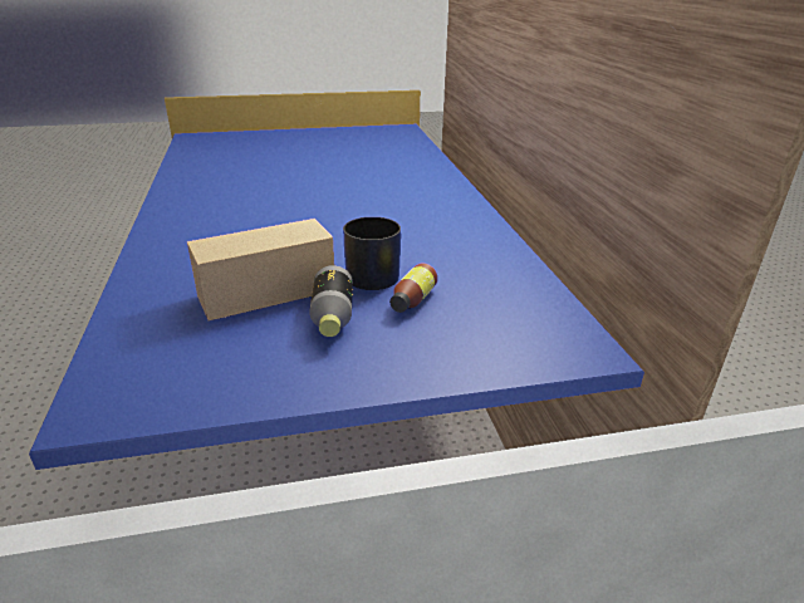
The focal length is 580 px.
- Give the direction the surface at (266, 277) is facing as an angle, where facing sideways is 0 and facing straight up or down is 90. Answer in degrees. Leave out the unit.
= 0
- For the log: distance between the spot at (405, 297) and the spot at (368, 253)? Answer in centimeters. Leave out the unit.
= 11
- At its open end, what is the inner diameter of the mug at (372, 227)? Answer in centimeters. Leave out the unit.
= 9
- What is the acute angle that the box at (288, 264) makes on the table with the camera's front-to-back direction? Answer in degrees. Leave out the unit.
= 62
